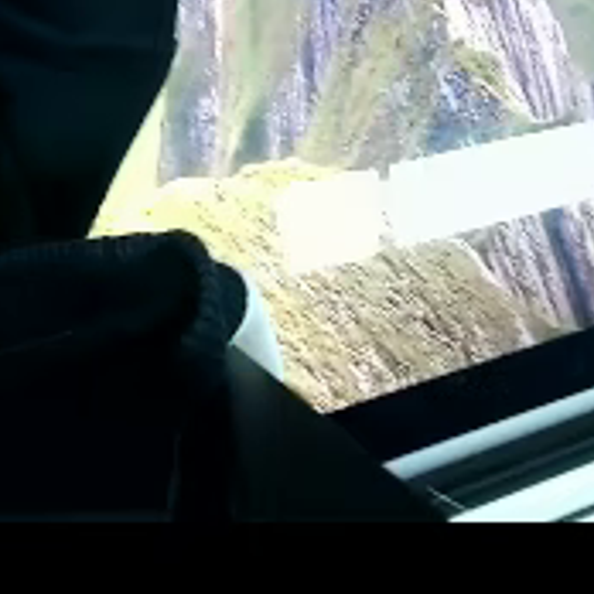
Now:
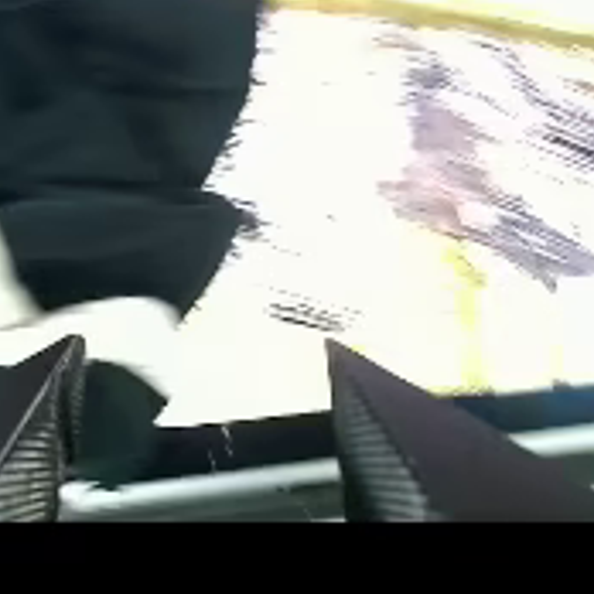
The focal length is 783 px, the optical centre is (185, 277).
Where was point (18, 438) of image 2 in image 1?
on the gripper
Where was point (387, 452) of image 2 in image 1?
on the gripper
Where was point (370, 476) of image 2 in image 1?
on the gripper
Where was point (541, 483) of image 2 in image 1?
on the gripper
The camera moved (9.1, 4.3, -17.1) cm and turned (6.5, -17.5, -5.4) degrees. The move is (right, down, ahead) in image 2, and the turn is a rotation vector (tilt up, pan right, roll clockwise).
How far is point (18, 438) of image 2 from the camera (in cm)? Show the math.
Match in image 1: it moves with the camera, so can't triangulate
Depth by eye ~ 12.4 cm
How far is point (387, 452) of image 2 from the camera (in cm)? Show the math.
Match in image 1: it moves with the camera, so can't triangulate
Depth by eye ~ 12.7 cm
